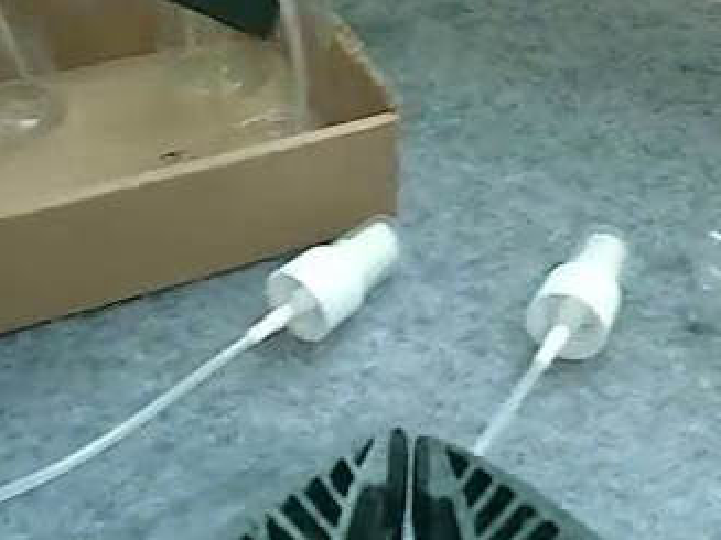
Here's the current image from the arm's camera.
Depth of the spot at (305, 117) from the viewer? Round it.
Answer:
Maybe 37 cm.
Depth estimate for the spot at (31, 296), please. Round it.
Answer:
The depth is 29 cm.
Could you estimate how far the spot at (395, 135) is from the camera? Round it.
Answer:
It's roughly 30 cm from the lens.
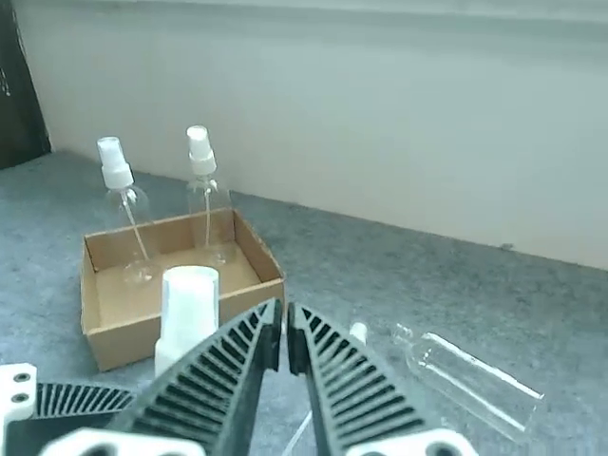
Depth of the spot at (328, 439) from the viewer? Round it.
Answer:
Maybe 8 cm.
Depth estimate for the spot at (386, 280), please. Round it.
Answer:
The depth is 43 cm.
Could you estimate how far the spot at (370, 426) is from the camera? Round it.
Answer:
It's roughly 8 cm from the lens.
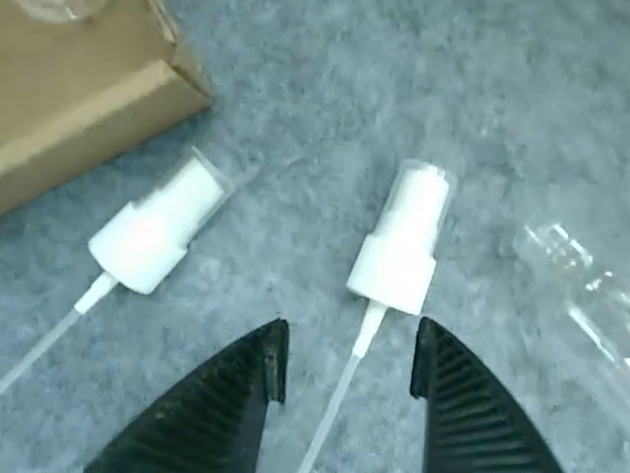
Depth of the spot at (230, 284) from the viewer? Round it.
Answer:
Maybe 16 cm.
Depth estimate for the spot at (252, 61), please. Round it.
Answer:
The depth is 15 cm.
Could you estimate how far the spot at (238, 294) is from the camera? Round it.
Answer:
It's roughly 16 cm from the lens.
